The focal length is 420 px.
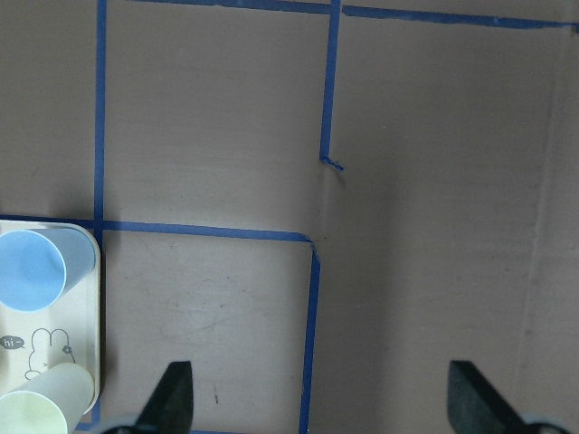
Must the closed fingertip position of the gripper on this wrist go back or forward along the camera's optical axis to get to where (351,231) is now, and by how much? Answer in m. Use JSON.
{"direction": "forward", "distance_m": 0.298}

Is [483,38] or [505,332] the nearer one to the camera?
[483,38]

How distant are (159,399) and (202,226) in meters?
0.346

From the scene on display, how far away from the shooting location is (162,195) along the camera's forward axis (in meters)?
0.453

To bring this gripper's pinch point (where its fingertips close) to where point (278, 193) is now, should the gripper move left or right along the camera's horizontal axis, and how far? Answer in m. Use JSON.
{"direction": "left", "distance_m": 0.027}

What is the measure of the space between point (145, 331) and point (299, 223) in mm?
213

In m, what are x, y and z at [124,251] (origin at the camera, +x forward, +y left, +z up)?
(0.462, 0.184, -0.036)

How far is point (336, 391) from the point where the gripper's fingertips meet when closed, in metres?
0.351

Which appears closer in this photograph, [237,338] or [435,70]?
[435,70]

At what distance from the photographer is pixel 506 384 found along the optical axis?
0.480m

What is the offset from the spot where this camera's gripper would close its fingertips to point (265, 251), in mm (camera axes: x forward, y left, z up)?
(300, 41, 21)

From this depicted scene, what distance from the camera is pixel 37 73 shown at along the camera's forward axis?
17.20 inches

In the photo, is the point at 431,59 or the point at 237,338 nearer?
the point at 431,59

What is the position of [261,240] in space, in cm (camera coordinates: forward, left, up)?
(45.9, 3.3, -2.4)

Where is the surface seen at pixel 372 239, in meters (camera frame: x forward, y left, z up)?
(0.459, -0.088, -0.022)

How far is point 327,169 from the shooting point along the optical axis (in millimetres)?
450

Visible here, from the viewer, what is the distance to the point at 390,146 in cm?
44.7

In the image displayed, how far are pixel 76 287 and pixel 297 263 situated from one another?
9.72 inches

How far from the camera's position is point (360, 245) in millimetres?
460

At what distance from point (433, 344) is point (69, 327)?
412 mm

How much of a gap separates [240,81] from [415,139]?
0.195 meters

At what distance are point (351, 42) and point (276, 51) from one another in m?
0.078

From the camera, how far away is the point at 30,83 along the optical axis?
438 mm

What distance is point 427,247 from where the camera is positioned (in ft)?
1.511

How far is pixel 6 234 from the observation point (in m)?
0.381
